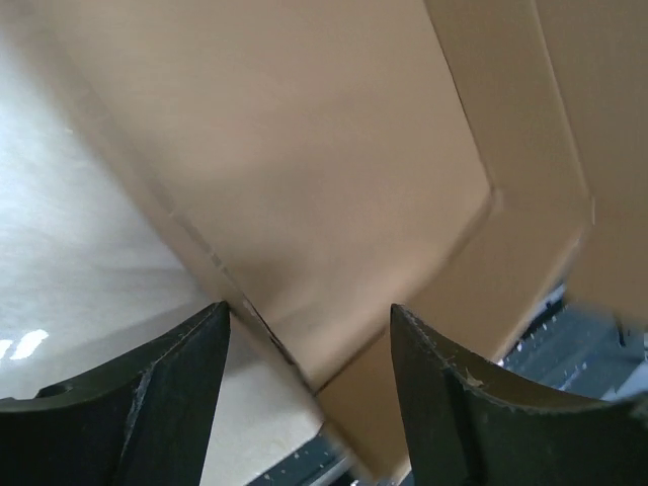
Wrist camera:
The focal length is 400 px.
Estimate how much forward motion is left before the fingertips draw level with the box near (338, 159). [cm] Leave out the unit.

7.9

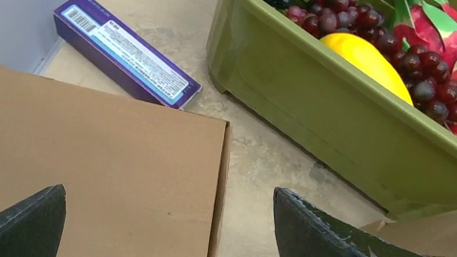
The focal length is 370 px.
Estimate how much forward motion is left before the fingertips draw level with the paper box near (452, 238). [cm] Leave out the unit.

2.4

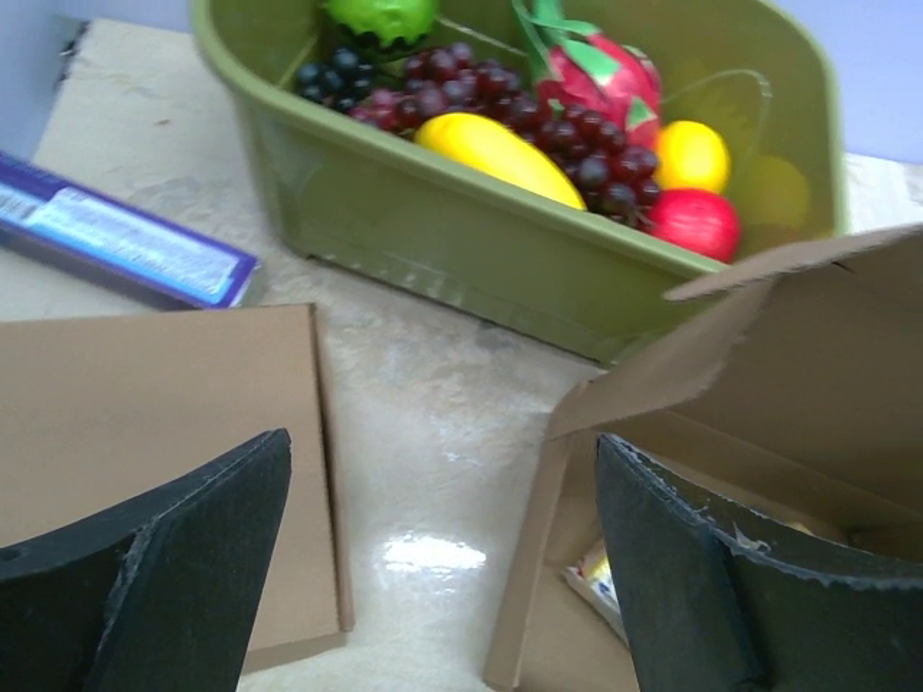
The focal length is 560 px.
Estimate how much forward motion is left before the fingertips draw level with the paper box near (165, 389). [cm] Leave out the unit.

10.3

